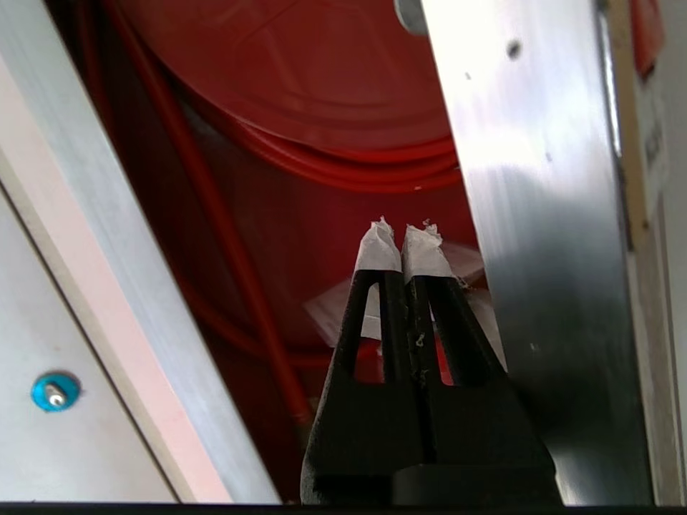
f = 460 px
> Quick one: depth of pixel (446, 169)? A rough figure will do. Answer in a sentence.
It's about 47 cm away.
> Give me the range from the camera to pixel (33, 258). A rough figure will do. Answer in a sentence.
It's 52 cm away.
> For this photo, is pixel (383, 38) or pixel (114, 321) closer to the camera? Tell me briefly.
Pixel (383, 38), I think.
> What is the distance between the camera and pixel (91, 375)? A rough figure will do. Tell me briefly.
Looks like 56 cm.
> Along the viewing direction, how far away is pixel (226, 164)? A rough figure will do. Answer in a sentence.
The depth is 50 cm.
> How far from the camera would you say pixel (11, 479) is? A rough figure will do. Tell me briefly.
56 cm or so.
> Could you tell me how far apart pixel (446, 169) and pixel (91, 375) really are? A rough figure will do. Tell me briefly.
About 47 cm, straight-line.
> Can you estimate how far pixel (114, 321) is from pixel (383, 38)? A rough figure will do. Tell me briefly.
Close to 41 cm.
